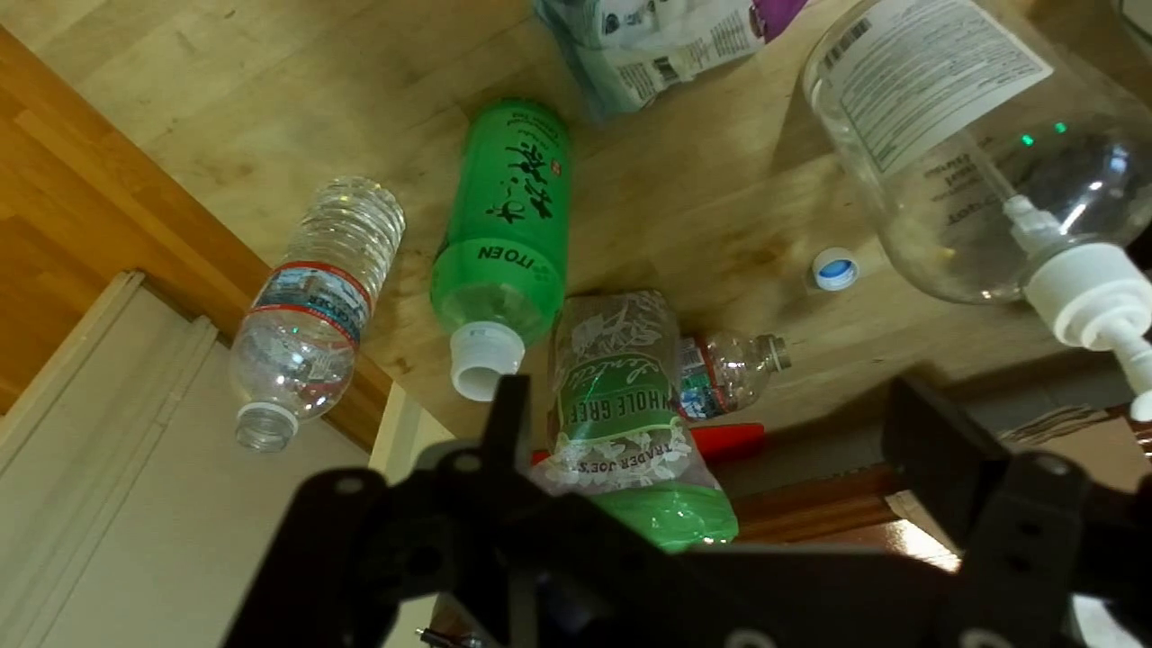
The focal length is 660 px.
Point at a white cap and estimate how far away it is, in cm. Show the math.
Location: (486, 343)
Edge pixels: (453, 361), (520, 361)
Apparent span = 520 − 453 = 67 px
Actual span ≈ 2.7 cm
Depth = focal length × actual span ÷ apparent span = 660 × 2.7 ÷ 67 = 26.6 cm
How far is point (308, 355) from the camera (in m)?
0.346
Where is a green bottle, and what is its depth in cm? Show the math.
Location: (501, 262)
Edge pixels: (442, 244), (566, 258)
Apparent span = √((566 − 442)² + (258 − 244)²) = 125 px
Actual span ≈ 5.7 cm
Depth = focal length × actual span ÷ apparent span = 660 × 5.7 ÷ 125 = 30.1 cm
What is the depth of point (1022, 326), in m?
0.529
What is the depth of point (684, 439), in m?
0.401
